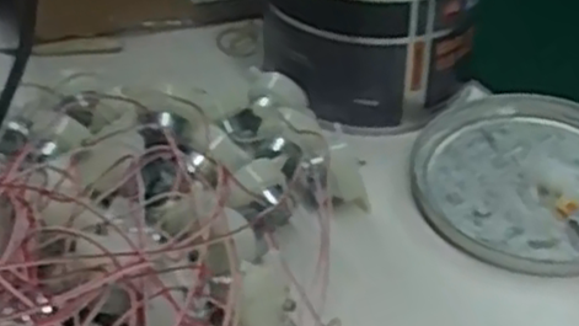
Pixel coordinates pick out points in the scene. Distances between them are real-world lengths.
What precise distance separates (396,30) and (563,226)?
0.13 metres

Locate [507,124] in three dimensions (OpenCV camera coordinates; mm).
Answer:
(125, -22, 490)

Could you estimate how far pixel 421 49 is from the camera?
456mm

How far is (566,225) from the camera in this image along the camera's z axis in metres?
0.42

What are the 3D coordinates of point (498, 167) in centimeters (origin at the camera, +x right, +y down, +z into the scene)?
(11.3, 0.3, 46.1)

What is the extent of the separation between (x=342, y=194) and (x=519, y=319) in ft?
0.35

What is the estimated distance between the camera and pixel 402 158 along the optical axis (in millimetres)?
468

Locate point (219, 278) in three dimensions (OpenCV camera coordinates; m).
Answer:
(-0.029, 0.048, 0.375)

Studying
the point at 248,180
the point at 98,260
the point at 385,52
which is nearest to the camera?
the point at 98,260

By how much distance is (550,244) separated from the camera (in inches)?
16.32

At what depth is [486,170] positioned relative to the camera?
460 mm

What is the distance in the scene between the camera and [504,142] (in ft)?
1.58

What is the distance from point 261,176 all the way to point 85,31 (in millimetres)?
181

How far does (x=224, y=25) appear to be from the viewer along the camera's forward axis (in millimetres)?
563

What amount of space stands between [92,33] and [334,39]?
16.8 cm

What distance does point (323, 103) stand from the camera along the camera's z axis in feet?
1.57

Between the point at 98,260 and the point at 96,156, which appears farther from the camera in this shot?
the point at 96,156

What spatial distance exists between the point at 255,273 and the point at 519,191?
0.518 ft

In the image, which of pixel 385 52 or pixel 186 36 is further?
pixel 186 36

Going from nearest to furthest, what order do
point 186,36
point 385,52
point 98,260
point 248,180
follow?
point 98,260
point 248,180
point 385,52
point 186,36

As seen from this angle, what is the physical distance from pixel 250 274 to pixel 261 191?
58mm

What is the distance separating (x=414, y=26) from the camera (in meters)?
0.44
